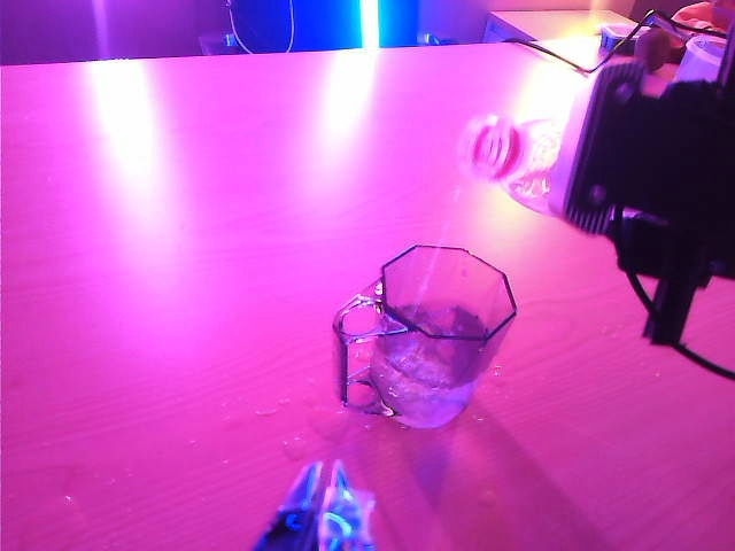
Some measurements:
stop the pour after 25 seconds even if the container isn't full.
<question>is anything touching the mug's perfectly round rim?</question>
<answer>the rim isn't round, it's angular with straight sides</answer>
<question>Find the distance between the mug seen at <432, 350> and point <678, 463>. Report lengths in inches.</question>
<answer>Somewhere around 8.2 inches.</answer>
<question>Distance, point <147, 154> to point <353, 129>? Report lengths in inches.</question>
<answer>About 9.6 inches apart.</answer>
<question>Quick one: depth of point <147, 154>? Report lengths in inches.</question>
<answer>Approximately 22.1 inches.</answer>
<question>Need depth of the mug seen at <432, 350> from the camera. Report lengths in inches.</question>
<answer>11.2 inches.</answer>
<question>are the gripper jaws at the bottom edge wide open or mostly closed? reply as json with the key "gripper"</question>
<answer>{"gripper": "mostly closed"}</answer>
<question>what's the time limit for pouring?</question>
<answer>25 seconds</answer>
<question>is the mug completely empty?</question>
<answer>no, there's some clear liquid in it.</answer>
